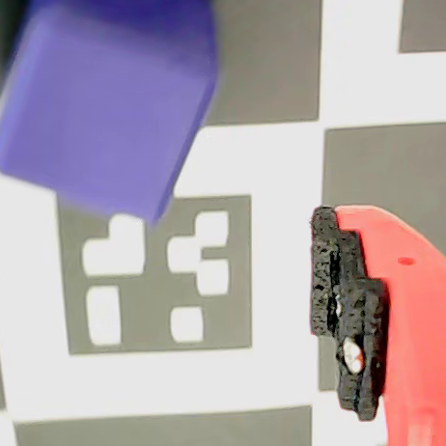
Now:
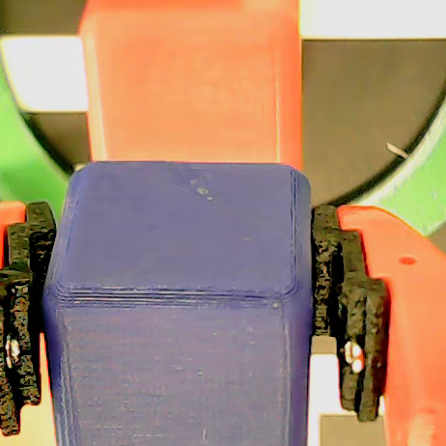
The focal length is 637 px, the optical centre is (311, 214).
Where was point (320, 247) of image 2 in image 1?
moved
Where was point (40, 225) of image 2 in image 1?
out of view
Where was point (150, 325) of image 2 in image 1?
out of view
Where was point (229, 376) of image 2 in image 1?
out of view
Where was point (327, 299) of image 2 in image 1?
moved
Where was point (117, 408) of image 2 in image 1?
out of view
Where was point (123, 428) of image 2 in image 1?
out of view
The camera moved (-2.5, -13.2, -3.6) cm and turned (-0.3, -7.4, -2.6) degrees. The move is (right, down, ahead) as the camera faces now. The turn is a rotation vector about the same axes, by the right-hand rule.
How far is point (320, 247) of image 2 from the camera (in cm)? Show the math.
In image 1: it moved, so can't triangulate
Depth ≈ 12.1 cm
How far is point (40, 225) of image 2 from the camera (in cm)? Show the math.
In image 1: out of view, so can't triangulate
Depth ≈ 12.1 cm
